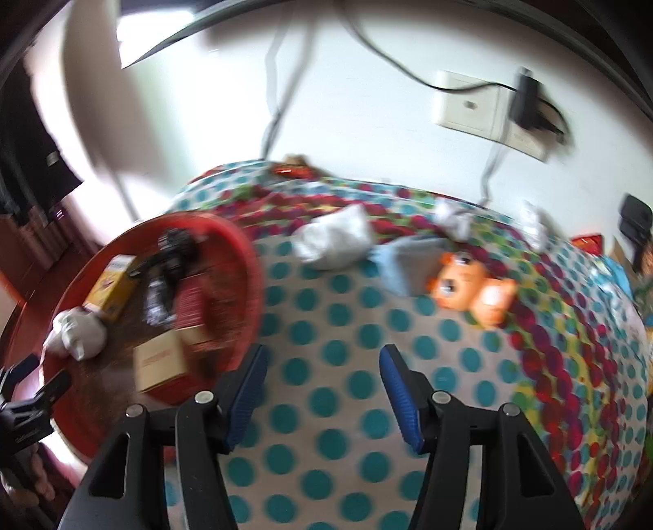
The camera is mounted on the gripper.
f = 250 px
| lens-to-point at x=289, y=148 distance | 393 mm |
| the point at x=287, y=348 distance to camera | 209 mm |
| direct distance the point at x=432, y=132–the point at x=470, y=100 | 80 mm |
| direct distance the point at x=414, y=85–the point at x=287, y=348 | 360 mm |
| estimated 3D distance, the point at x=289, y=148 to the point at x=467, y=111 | 298 mm |
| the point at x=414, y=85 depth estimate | 244 mm |
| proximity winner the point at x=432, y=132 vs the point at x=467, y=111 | The point at x=467, y=111 |
